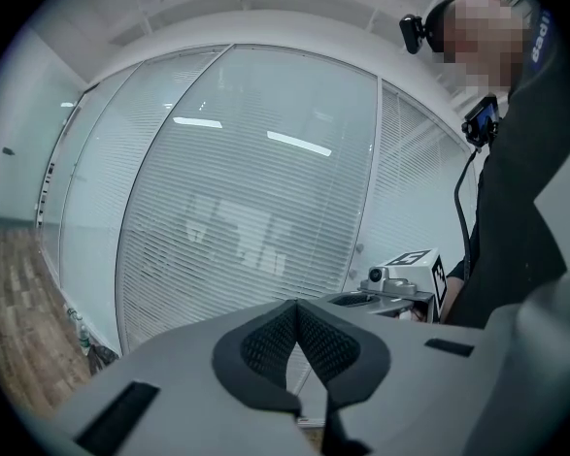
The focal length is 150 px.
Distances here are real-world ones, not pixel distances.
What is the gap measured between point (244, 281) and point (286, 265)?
19.0cm

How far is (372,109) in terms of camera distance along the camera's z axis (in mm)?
645

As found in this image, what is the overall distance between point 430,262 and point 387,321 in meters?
0.127

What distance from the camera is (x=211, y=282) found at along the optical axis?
57.4cm

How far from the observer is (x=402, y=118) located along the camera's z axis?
0.649 meters

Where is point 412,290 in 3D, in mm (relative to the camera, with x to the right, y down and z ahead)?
(146, 73, 126)

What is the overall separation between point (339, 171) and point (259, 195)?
362 millimetres

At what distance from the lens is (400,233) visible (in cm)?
58.5

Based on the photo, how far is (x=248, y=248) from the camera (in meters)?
0.577

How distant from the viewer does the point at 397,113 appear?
651mm

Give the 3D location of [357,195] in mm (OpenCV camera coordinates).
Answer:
(320, -146, 592)

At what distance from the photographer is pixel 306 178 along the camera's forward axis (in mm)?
592

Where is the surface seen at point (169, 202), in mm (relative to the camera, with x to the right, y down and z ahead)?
(-530, -119, 578)

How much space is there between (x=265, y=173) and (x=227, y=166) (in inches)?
6.70

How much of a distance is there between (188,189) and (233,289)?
0.476m

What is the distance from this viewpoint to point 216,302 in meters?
0.566

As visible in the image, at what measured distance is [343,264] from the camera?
1.863 feet

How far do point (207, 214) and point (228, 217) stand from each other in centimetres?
9.8
